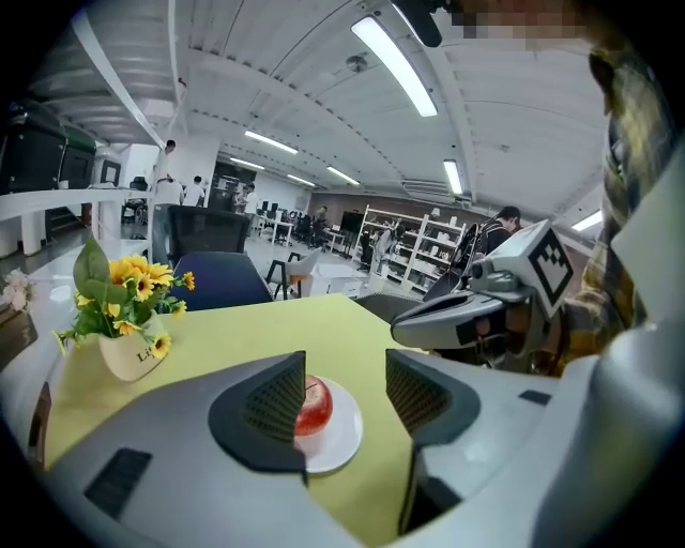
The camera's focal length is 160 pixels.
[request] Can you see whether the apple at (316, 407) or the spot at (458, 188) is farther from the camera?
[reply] The spot at (458, 188)
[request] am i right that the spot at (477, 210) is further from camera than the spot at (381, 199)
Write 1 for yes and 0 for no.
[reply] 0
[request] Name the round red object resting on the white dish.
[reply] It is an apple.
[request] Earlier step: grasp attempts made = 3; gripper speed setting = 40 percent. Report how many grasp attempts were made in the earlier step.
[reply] 3 grasp attempts were made in the earlier step.
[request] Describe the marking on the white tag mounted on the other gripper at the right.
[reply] It has a black-and-white blocky square pattern, like a fiducial marker.
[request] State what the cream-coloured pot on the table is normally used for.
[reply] It is normally used for holding flowers or plants.
